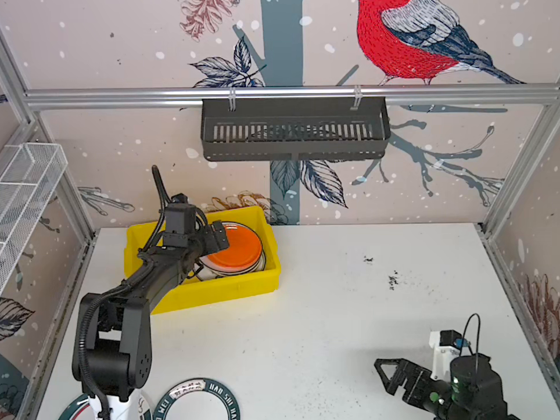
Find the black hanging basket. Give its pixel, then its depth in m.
(232, 131), 0.969 m
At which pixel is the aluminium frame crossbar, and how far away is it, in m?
(228, 93), 0.940 m
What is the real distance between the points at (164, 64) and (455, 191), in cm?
84.5
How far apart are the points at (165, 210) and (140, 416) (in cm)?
42.7
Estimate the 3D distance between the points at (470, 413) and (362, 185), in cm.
73.4
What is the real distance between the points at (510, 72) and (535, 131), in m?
0.18
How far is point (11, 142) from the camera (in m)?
0.93
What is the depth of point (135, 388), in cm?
58.4
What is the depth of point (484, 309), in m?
1.08
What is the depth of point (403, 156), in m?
1.12
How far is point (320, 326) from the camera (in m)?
1.04
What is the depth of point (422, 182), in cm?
118.8
